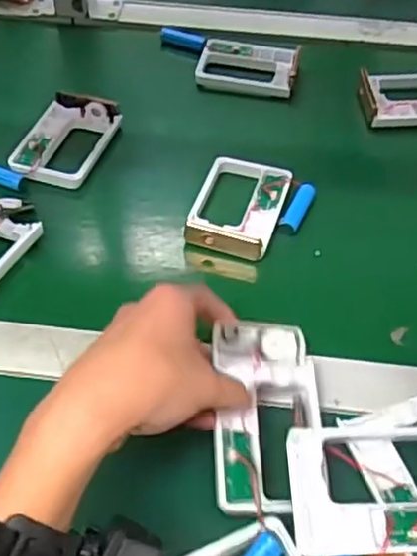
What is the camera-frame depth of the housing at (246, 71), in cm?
68.0
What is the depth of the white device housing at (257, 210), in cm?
55.1
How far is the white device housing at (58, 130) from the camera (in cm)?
59.9
